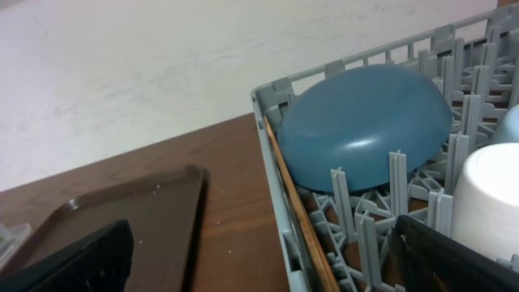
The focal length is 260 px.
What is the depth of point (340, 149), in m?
0.251
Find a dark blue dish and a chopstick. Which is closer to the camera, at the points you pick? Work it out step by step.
Dark blue dish: pixel (374, 112), depth ≈ 25.9 cm
Chopstick: pixel (327, 279), depth ≈ 17.7 cm
Comparison: 17.7 < 25.9
Answer: chopstick
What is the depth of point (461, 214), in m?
0.170
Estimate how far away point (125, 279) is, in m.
0.091
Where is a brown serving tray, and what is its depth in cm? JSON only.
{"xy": [156, 201], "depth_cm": 42.9}
